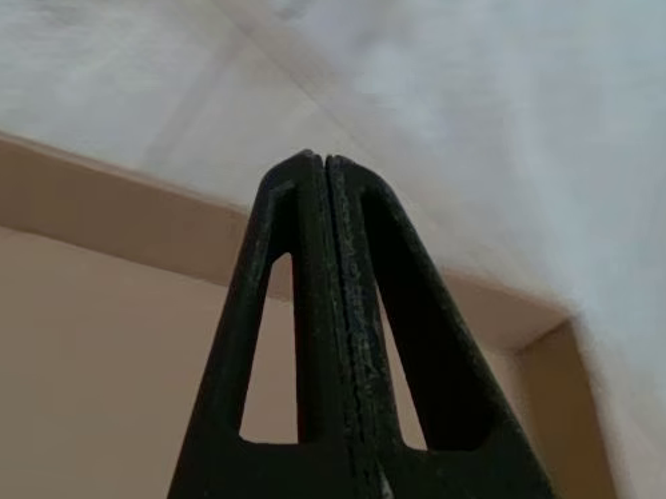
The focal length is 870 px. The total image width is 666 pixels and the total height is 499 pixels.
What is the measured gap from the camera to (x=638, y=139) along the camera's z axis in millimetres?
499

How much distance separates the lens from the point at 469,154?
409 millimetres

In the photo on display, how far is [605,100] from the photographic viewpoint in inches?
19.00

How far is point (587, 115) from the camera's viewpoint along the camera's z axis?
472mm

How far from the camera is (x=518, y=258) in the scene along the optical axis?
427mm

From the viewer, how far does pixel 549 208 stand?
1.461 ft

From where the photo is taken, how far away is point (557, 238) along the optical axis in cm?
44.8

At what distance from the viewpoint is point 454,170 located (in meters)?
0.401

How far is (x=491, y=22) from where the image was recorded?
42.8 centimetres
